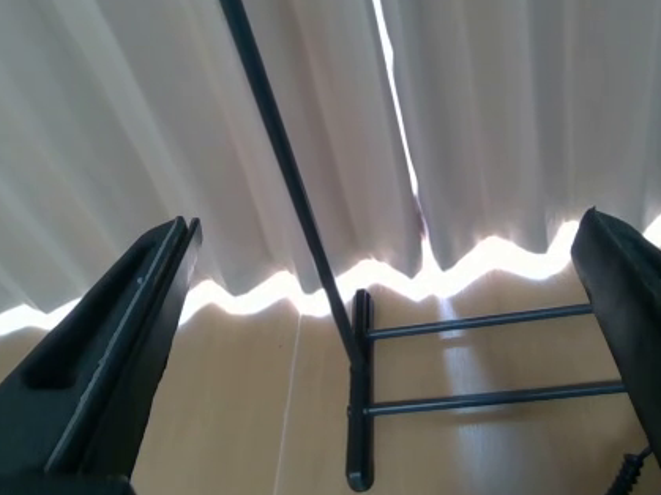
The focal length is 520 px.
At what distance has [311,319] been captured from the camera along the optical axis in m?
1.051

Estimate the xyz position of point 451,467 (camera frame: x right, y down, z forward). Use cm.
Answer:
(19.0, 34.3, 78.1)

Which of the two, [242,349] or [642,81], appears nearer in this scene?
[642,81]

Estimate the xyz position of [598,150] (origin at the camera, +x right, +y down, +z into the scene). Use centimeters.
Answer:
(46.6, -16.8, 87.2)

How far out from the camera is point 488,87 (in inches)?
32.06

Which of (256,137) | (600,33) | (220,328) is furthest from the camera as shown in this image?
(220,328)

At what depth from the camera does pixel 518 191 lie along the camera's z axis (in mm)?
930

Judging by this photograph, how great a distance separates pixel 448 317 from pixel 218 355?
466mm

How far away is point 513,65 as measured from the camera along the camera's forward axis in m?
0.782

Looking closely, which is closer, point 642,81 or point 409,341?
point 642,81

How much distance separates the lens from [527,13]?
730 mm

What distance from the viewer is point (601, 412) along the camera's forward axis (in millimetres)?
778

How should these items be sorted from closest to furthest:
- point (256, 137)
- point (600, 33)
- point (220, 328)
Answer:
point (600, 33), point (256, 137), point (220, 328)

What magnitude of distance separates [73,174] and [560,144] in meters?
0.888

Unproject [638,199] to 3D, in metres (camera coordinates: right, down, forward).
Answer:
(0.561, -0.087, 0.910)

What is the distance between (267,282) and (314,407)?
31.7cm

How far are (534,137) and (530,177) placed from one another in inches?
3.03

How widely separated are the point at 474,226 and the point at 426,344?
246 mm

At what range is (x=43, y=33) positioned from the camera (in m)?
0.815

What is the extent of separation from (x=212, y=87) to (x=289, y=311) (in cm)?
46.9

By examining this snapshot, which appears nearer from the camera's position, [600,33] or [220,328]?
[600,33]

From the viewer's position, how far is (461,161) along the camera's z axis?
35.42 inches

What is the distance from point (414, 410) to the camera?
2.818 ft
